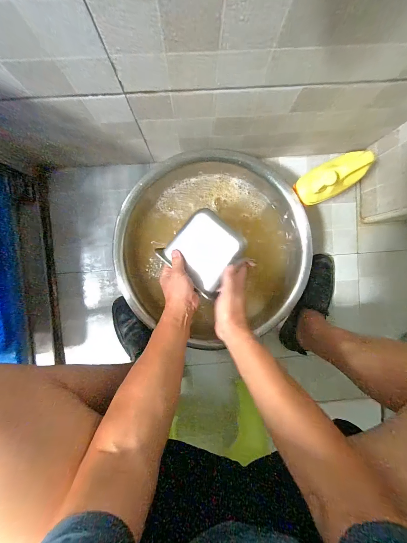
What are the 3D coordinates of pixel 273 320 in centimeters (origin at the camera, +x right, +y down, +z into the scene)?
(17.0, 11.8, 58.2)

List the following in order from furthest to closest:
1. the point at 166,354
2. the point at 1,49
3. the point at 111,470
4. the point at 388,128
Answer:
the point at 388,128, the point at 1,49, the point at 166,354, the point at 111,470

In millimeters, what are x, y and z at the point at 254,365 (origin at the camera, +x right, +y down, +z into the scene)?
(81, 149, 384)

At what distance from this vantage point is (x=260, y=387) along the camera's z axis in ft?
1.206

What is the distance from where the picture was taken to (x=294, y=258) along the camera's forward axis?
60.8 centimetres

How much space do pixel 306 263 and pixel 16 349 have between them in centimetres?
70.2

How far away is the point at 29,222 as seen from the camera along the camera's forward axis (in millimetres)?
623

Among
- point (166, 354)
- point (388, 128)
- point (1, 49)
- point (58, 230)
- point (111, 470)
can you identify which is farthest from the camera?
point (58, 230)

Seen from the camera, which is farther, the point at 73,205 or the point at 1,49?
the point at 73,205

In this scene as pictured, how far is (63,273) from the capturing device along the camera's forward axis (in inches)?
28.77

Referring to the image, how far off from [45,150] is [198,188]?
1.282 ft

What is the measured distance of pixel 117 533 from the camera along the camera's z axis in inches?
9.31

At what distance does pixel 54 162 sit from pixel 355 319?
0.967m

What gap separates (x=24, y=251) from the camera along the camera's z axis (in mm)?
605

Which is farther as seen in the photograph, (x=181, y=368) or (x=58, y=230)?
(x=58, y=230)

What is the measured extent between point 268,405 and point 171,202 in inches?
19.47

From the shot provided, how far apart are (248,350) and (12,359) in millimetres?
526

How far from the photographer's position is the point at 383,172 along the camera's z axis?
62.4cm

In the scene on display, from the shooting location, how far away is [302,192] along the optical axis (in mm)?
546

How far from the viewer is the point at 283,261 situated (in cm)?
61.8

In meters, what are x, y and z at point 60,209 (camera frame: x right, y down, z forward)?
(-0.408, -0.177, 0.688)

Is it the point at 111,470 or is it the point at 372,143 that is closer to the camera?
the point at 111,470

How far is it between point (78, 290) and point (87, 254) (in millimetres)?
144
